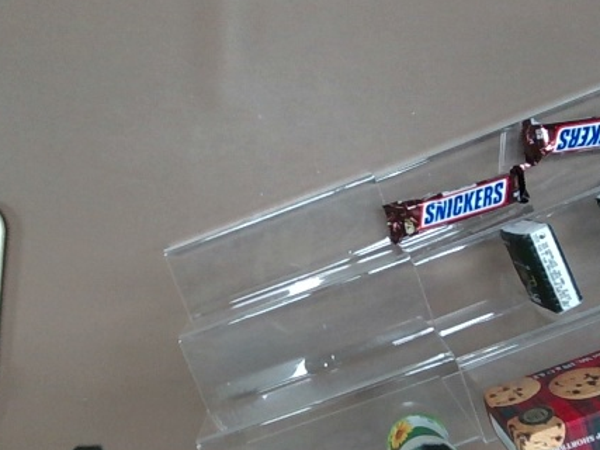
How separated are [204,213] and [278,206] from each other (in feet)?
0.252

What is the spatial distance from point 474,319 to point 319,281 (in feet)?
0.551

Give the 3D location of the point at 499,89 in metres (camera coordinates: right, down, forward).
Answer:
(0.198, -0.135, 0.564)

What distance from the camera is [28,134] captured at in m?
0.572

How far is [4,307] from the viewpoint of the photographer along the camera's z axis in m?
0.584

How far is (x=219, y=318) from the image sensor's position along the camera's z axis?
56.7 centimetres

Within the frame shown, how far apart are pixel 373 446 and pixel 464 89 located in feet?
1.162

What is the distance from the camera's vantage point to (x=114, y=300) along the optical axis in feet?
1.909

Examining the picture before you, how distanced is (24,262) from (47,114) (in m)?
0.153

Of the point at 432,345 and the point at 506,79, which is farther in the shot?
the point at 506,79

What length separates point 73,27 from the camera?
56.5cm

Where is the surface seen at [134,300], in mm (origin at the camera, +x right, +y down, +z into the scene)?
(-174, 79, 582)

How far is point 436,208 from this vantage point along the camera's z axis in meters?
0.509

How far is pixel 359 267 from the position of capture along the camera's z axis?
55.5 centimetres

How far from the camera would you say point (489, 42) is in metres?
0.562

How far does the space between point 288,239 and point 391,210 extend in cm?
11.1

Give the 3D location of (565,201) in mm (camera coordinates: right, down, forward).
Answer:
(256, -22, 541)

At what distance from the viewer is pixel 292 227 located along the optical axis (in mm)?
570

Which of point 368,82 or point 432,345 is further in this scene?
point 368,82

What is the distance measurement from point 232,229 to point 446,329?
24.6 cm

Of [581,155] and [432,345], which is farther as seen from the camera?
[581,155]
